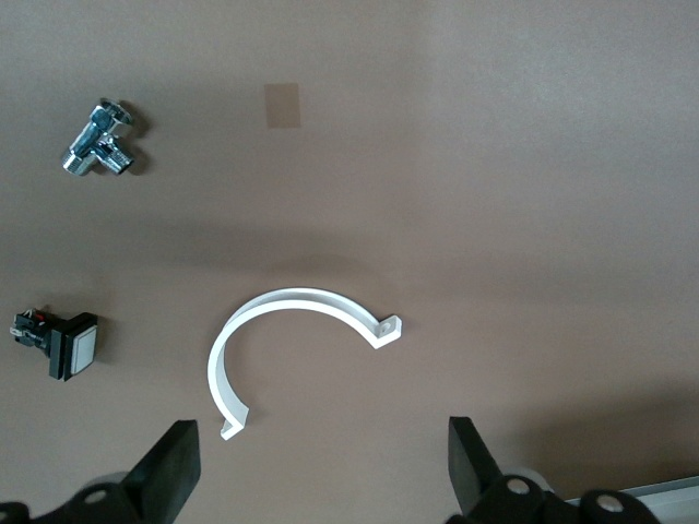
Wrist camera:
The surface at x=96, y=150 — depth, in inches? About 11.6 in.
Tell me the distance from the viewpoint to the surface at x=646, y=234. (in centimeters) It's 33.5 cm away.
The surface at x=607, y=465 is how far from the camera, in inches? About 17.1 in from the camera.
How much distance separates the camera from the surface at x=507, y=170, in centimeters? It's roughly 31.5 cm from the lens.
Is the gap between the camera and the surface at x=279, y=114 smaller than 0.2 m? no
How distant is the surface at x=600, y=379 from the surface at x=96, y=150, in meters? roughly 0.461 m
